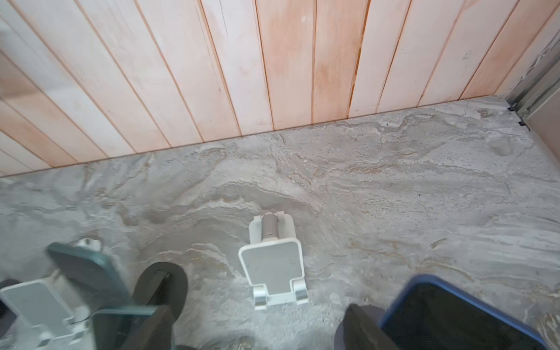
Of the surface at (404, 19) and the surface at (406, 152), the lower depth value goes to the surface at (404, 19).
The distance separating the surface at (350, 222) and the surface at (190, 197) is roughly 0.26 metres.
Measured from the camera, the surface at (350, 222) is 0.34 metres away.
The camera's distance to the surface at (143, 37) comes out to 0.30 metres.
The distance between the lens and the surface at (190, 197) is 0.39 metres.
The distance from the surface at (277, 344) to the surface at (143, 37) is 0.41 metres.
